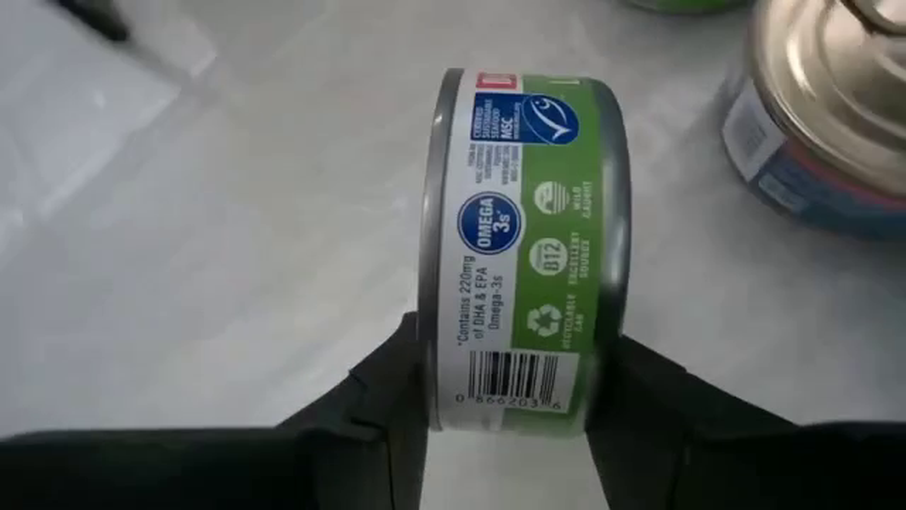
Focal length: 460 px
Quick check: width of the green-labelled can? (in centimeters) Just about 3.3cm.
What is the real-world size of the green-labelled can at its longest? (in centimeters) My estimate is 6.6cm.
